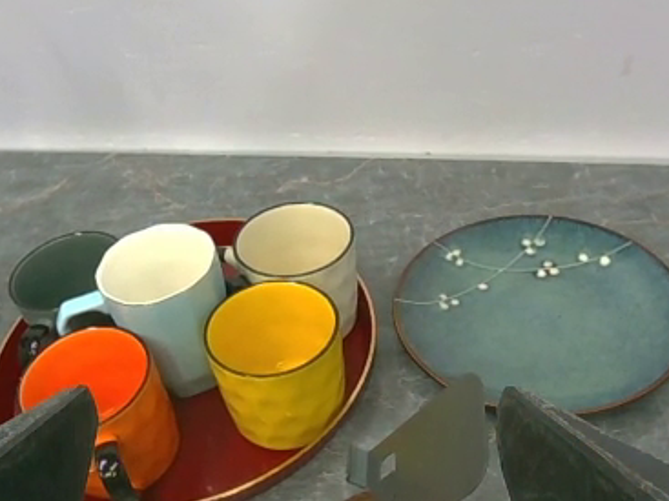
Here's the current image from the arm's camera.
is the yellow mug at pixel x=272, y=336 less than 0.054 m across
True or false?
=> false
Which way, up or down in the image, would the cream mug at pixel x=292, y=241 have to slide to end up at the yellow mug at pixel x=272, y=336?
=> down
